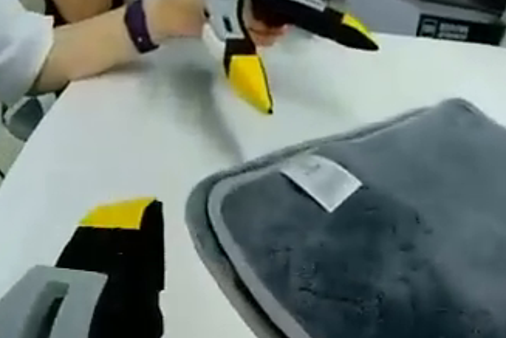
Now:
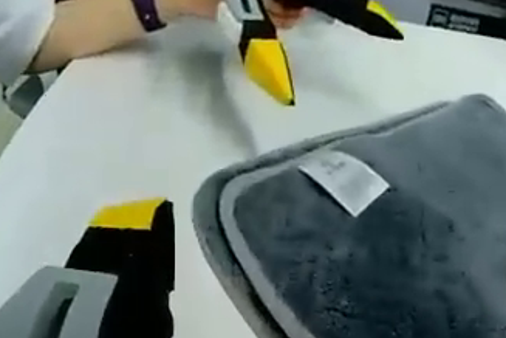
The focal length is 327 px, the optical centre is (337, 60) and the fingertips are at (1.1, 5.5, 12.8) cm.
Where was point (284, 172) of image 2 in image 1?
[266, 176]
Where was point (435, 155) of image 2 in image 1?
[411, 157]
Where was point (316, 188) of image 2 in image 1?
[295, 188]
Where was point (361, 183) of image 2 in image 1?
[335, 182]
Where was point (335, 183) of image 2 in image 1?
[312, 183]
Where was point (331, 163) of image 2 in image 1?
[309, 165]
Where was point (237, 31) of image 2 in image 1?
[221, 49]
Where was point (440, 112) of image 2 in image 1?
[417, 118]
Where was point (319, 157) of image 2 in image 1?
[298, 161]
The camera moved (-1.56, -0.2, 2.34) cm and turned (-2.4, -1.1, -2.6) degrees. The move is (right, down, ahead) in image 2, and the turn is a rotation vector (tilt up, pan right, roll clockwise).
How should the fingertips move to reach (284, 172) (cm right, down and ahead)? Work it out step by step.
Same point in image 1: (266, 176)
Lens distortion: too large to triangulate
Estimated depth ≈ 19.5 cm
Right of the camera ≈ -3.3 cm
Down from the camera ≈ 7.1 cm
From the fingertips = (right, down, depth) − fingertips = (-3.3, 7.1, 19.5) − (1.1, 5.5, 12.8) = (-4.4, 1.6, 6.7) cm
Between the fingers? no
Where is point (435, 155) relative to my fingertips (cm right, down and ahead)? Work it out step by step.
Same point in image 1: (411, 157)
Lens distortion: too large to triangulate
Estimated depth ≈ 25.4 cm
Right of the camera ≈ 8.1 cm
Down from the camera ≈ 7.9 cm
From the fingertips = (right, down, depth) − fingertips = (8.1, 7.9, 25.4) − (1.1, 5.5, 12.8) = (7.0, 2.4, 12.6) cm
Between the fingers? no
